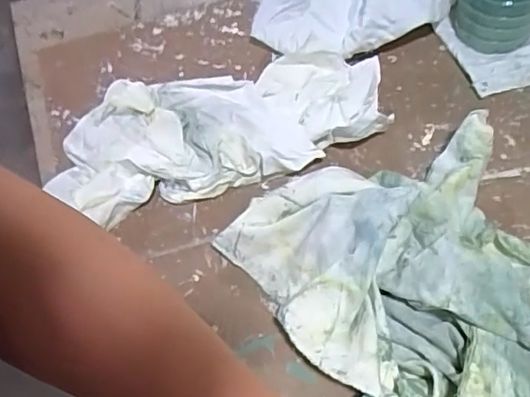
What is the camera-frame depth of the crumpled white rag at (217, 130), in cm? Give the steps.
Edges: (47, 182), (379, 81)
Physical span across the view ≈ 25.9 cm
Apparent span = √((379 − 47)² + (182 − 81)²) = 347 px
Focal length ≈ 550 px
Distance from the camera = focal length × physical span / apparent span = 550 × 25.9 / 347 = 41.1 cm
